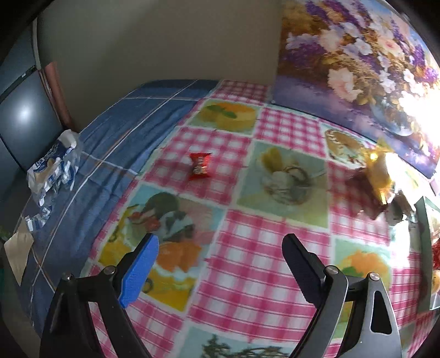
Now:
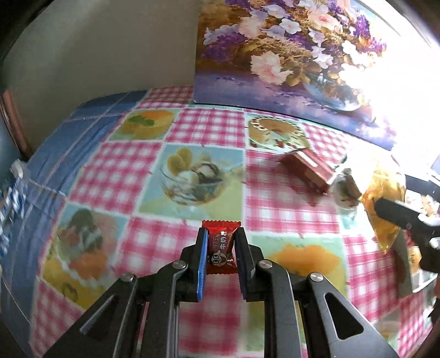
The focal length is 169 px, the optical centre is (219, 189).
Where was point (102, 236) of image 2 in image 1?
[193, 224]
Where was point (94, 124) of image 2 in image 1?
[162, 105]
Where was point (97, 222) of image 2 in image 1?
[186, 209]
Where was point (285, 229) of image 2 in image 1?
[356, 236]
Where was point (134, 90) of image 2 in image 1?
[203, 79]
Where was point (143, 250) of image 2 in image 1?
[244, 243]
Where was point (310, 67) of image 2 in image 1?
[377, 90]
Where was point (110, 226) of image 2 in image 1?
[203, 215]
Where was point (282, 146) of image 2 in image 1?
[353, 162]
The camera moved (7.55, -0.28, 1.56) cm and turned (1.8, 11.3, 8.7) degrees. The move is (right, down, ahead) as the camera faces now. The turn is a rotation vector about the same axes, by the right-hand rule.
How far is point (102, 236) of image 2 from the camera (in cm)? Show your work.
Match in image 1: (193, 224)
Lens distortion: too large to triangulate
Depth by eye: about 15.0 cm
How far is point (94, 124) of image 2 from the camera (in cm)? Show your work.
Match in image 1: (162, 105)
Lens distortion: too large to triangulate
Depth by eye: about 29.4 cm
